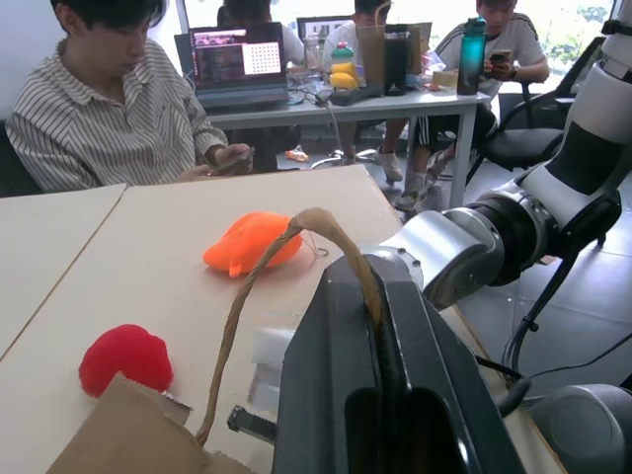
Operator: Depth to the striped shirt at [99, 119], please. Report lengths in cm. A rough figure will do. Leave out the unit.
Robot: 88
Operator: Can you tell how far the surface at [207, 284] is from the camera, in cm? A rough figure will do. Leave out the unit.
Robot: 43
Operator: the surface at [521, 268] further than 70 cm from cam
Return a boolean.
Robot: False
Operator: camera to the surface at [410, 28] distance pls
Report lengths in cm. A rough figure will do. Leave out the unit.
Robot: 128
